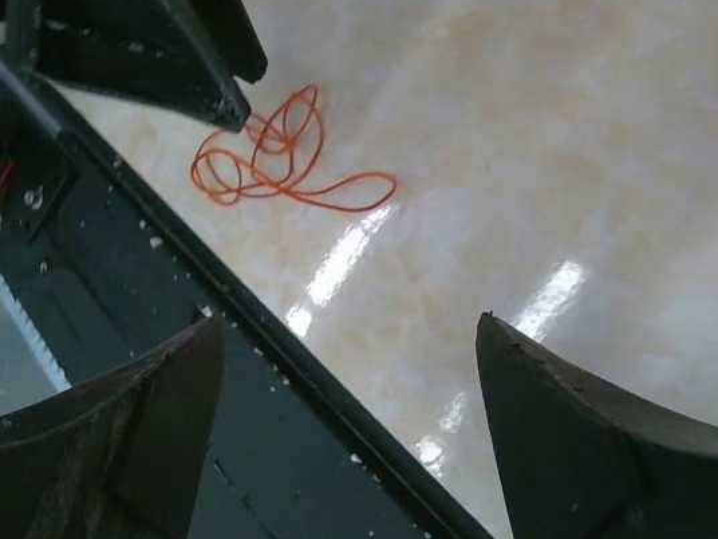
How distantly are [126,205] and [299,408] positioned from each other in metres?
0.186

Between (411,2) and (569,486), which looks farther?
(411,2)

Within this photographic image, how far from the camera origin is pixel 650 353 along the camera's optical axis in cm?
20.2

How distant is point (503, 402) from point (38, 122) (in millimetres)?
425

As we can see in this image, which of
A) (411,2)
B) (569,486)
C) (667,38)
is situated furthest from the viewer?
(411,2)

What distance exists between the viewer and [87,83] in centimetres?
19.8

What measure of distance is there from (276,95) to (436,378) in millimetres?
183

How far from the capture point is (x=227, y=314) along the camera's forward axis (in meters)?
0.299

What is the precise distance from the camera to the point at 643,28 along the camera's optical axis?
21.6 cm

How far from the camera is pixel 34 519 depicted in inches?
2.42

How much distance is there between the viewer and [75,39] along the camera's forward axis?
19.1cm

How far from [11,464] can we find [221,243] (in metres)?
0.258

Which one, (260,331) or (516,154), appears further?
(260,331)

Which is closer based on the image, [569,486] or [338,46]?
[569,486]

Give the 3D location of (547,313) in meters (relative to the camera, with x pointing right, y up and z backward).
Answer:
(0.080, -0.018, -0.222)

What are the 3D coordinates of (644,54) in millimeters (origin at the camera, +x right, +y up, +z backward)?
(120, 90, -215)

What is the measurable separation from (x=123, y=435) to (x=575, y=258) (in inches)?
7.44

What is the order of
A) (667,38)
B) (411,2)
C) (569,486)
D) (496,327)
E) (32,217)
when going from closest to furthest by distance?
(569,486), (496,327), (667,38), (411,2), (32,217)

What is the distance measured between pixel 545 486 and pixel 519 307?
0.452 feet

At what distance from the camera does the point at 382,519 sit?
242 mm

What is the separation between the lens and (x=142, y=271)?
13.08 inches

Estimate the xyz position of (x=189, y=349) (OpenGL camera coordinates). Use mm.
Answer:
(-37, -18, -116)

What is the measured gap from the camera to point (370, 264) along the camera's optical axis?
0.862 ft
